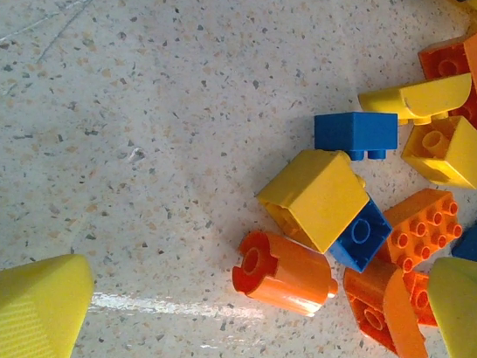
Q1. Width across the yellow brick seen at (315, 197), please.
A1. 4.9 cm, roughly.

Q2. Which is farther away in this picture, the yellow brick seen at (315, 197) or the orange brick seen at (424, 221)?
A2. I'd go with the orange brick.

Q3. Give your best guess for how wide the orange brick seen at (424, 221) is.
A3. It measures about 3.6 cm.

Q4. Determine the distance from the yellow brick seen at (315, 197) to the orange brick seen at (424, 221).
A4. Straight line: 9.5 cm.

